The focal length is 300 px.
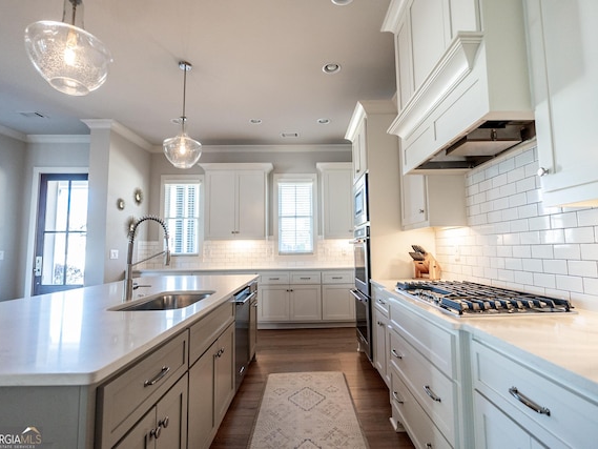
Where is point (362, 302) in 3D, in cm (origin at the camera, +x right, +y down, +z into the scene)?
(66, 81, 306)

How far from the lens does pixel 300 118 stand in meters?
4.07

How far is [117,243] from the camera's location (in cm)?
435

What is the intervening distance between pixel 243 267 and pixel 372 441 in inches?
135

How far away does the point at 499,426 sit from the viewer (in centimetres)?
98

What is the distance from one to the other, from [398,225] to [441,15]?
1743mm

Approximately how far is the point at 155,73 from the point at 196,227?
8.55 ft

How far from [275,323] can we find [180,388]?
10.6 feet

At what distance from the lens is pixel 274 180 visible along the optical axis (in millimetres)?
5086

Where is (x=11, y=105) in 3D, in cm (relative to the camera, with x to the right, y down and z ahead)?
(-350, -145, 378)

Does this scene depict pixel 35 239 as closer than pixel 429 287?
No

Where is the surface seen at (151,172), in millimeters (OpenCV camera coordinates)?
(-2520, -886, 5231)

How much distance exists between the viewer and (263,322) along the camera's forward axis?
4.41m

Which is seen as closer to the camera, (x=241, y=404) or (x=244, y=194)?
(x=241, y=404)

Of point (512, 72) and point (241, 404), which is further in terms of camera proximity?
point (241, 404)

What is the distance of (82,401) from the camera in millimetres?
774

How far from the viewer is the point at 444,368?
1279mm

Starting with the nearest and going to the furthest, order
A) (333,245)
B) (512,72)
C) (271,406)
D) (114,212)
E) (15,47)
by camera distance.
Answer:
(512,72) → (271,406) → (15,47) → (114,212) → (333,245)

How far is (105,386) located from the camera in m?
0.83

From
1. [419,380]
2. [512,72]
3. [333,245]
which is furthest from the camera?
[333,245]

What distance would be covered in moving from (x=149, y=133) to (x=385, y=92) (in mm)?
3513

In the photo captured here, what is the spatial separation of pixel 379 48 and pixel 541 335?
256 cm

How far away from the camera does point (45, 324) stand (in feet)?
4.06
